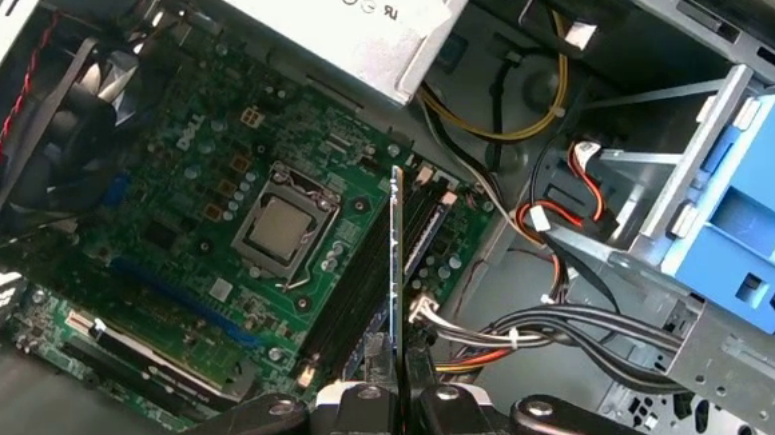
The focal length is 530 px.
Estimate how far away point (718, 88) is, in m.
0.22
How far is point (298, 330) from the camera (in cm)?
35.3
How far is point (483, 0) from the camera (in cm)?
34.5
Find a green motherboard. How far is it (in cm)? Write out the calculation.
Pixel: (246, 203)
Edges: (125, 401), (345, 107)
Size in pixels = √((345 − 125)² + (401 − 107)²) = 367 px
True size ≈ 24.5 cm
Distance = focal length × true size ÷ size in pixels = 530 × 24.5 ÷ 367 = 35.4 cm
